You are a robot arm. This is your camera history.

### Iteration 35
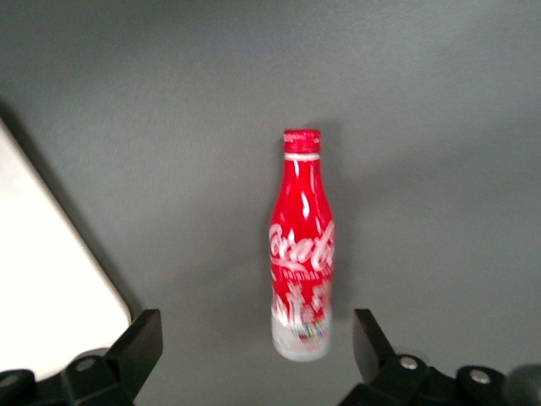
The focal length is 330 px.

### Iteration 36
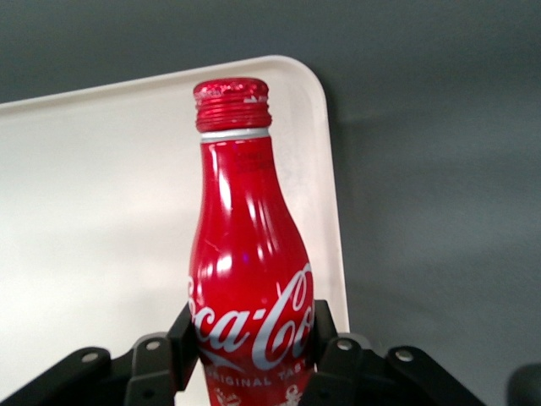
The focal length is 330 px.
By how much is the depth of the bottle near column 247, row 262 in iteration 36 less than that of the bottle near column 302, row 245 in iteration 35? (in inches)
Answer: 4.8 in.
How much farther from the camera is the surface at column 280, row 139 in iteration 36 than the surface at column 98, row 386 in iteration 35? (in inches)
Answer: 5.9 in.
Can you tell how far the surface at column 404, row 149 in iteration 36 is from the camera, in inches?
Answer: 8.7 in.
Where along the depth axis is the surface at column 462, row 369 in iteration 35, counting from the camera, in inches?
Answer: 3.6 in.
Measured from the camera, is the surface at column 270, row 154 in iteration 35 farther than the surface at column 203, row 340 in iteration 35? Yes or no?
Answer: No.
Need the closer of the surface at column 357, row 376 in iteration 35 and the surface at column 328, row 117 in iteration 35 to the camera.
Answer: The surface at column 328, row 117 in iteration 35.
